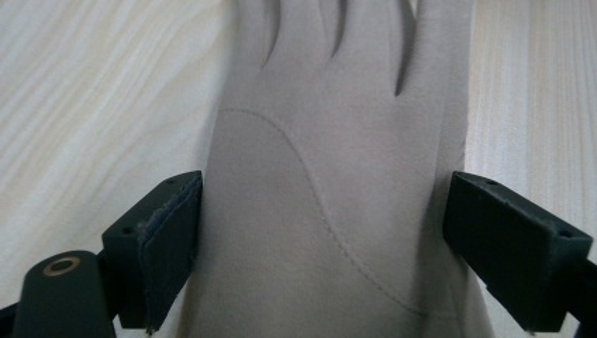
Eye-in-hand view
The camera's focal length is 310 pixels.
Tell me the distance between the camera and point (x=111, y=271). Use meters. Answer: 0.062 m
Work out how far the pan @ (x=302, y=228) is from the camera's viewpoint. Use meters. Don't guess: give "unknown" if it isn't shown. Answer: unknown
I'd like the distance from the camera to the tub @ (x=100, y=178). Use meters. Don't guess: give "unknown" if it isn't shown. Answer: unknown
I need the actual distance from point (x=103, y=19) to point (x=359, y=41), not the on-screen one. Use meters. Answer: 0.116 m
